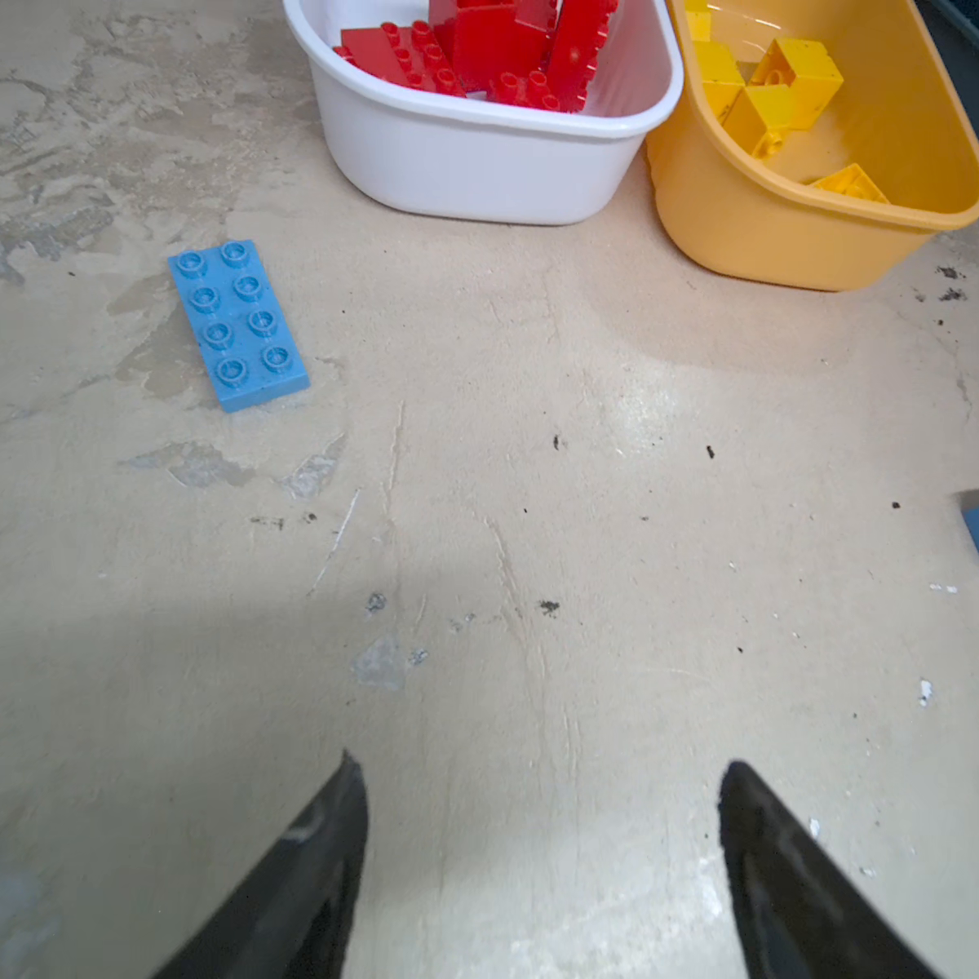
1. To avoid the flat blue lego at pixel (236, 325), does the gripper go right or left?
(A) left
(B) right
B
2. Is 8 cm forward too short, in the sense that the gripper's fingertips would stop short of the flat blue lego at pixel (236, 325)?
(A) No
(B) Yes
B
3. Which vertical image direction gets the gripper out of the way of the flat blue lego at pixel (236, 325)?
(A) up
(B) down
B
